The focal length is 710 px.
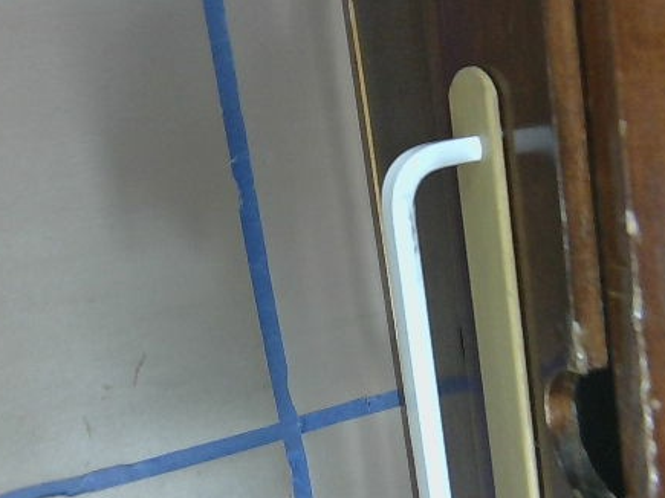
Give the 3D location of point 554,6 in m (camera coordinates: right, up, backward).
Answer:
(0.055, 0.060, -0.177)

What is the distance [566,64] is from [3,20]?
0.854 feet

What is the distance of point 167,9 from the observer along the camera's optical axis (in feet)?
1.121

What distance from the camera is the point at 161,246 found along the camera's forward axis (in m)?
0.354

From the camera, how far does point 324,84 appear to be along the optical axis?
0.365 m

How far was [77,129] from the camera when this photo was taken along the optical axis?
1.106ft

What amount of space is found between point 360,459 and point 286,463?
0.137 ft

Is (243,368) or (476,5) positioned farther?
(243,368)

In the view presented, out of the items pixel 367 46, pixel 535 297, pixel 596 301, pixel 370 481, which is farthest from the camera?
pixel 370 481

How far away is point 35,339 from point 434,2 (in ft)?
0.793

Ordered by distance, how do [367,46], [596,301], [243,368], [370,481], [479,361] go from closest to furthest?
[596,301]
[479,361]
[367,46]
[243,368]
[370,481]

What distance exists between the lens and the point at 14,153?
1.087ft

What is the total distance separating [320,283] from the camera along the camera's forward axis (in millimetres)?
377

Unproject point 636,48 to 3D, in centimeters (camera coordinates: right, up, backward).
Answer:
(7.1, 4.7, -16.8)

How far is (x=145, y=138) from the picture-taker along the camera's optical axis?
1.134 feet

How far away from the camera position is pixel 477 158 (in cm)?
21.9

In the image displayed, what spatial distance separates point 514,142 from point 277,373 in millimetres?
214

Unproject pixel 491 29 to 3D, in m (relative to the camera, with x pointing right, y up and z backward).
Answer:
(0.046, 0.064, -0.208)

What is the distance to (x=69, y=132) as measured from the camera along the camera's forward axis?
1.104 ft

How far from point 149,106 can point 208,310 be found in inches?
4.17

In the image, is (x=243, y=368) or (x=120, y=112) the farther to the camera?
(x=243, y=368)

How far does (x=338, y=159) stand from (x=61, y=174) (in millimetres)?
137

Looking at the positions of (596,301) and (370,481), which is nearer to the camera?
(596,301)
